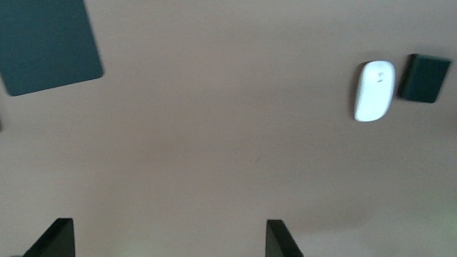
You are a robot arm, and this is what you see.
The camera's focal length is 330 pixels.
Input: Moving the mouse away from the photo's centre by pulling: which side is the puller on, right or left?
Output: Right
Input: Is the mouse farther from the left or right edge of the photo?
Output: Left
